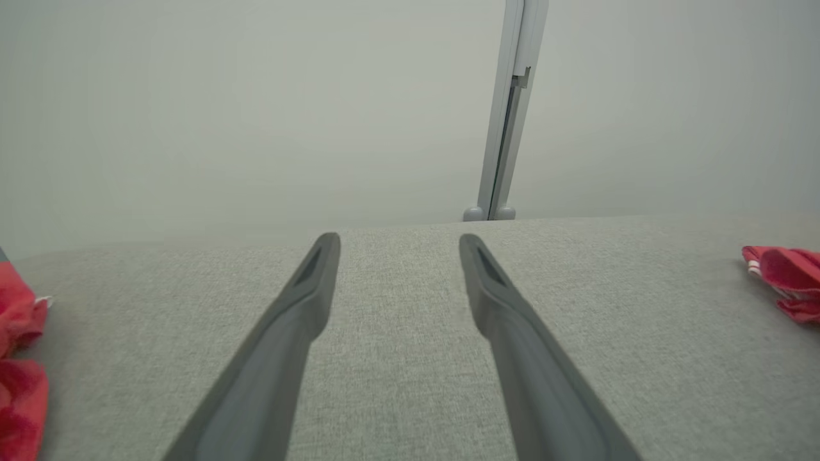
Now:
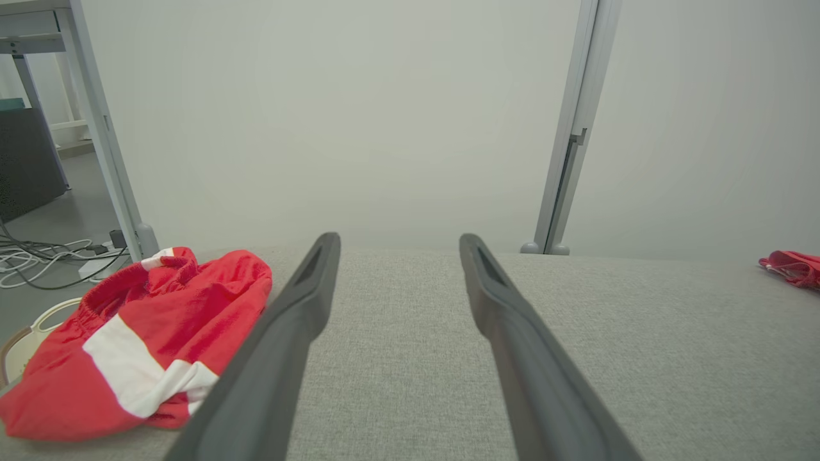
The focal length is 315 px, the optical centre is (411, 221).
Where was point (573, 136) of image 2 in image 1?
[515, 77]
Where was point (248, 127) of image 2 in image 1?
[88, 78]
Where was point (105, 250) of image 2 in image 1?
out of view
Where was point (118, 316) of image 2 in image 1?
out of view
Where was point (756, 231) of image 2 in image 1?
[699, 177]
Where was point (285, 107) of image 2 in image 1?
[136, 46]
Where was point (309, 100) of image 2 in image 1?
[168, 34]
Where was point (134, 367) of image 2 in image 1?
out of view
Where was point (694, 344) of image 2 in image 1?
[704, 336]
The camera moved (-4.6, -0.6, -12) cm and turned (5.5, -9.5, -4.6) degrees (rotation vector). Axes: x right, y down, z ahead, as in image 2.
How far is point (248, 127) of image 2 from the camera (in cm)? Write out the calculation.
Same point in image 1: (88, 78)
Lens distortion: too large to triangulate
Depth by eye: about 66.3 cm
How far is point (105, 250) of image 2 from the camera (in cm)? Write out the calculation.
Same point in image 1: out of view, so can't triangulate
Depth by eye: about 106.1 cm
